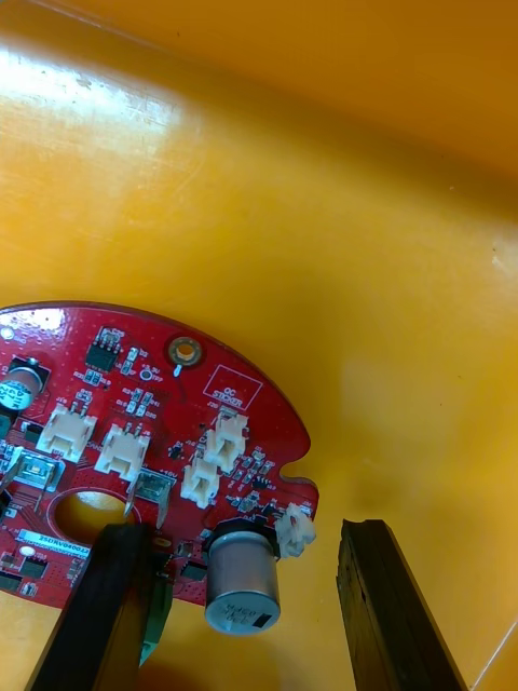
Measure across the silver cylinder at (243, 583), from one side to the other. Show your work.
Physical size ≈ 1.5 cm
Edges: (207, 583), (276, 583)
Size in the image = 276 - 207 = 69 px
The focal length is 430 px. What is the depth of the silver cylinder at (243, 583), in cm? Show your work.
Depth = focal length · physical size / size in the image = 430 · 1.5 / 69 = 9.3 cm
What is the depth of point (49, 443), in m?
0.08
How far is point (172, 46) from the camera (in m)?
0.07
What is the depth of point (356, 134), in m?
0.08
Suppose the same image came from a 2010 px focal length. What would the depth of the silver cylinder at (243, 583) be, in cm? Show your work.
Depth = focal length · physical size / size in the image = 2010 · 1.5 / 69 = 43.7 cm
